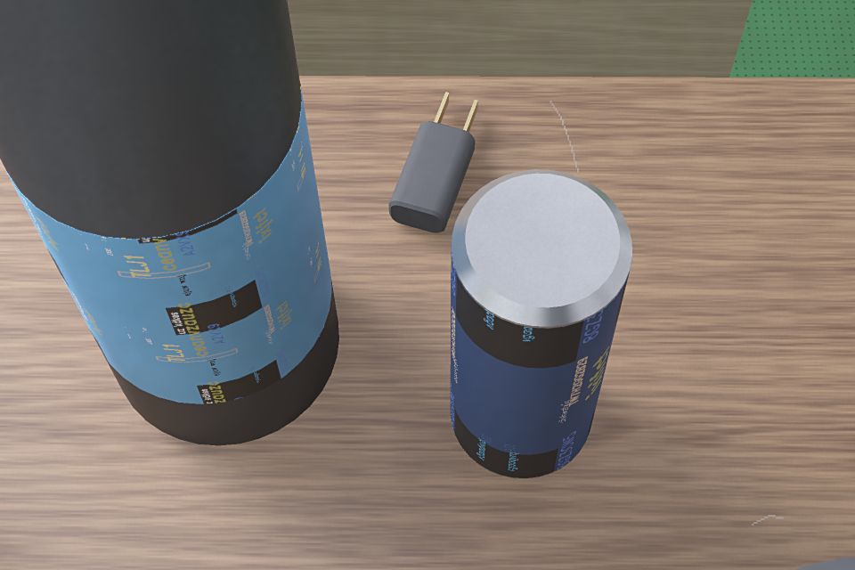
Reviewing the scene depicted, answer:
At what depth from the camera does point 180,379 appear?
455 millimetres

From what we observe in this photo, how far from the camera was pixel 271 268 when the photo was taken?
0.415 m

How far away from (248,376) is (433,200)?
0.387ft

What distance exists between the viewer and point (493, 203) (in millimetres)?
400

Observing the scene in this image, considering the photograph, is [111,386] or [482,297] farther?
[111,386]

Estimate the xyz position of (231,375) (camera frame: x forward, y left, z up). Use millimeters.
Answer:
(457, 66, -30)

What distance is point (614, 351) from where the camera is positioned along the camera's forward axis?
1.721 ft

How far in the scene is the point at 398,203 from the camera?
0.539 meters

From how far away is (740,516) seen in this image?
19.41 inches

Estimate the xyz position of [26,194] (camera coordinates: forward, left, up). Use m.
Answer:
(0.375, 0.111, 0.025)

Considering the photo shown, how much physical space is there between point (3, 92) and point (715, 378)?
0.301 metres

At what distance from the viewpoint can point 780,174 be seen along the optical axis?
0.562 metres

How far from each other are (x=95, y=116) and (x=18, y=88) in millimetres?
18

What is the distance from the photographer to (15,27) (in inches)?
11.78

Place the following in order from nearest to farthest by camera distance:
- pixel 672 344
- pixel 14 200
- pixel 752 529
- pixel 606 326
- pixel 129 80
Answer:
pixel 129 80
pixel 606 326
pixel 752 529
pixel 672 344
pixel 14 200

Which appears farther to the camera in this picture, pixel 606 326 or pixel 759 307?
pixel 759 307

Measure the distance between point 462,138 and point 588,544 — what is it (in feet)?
0.562
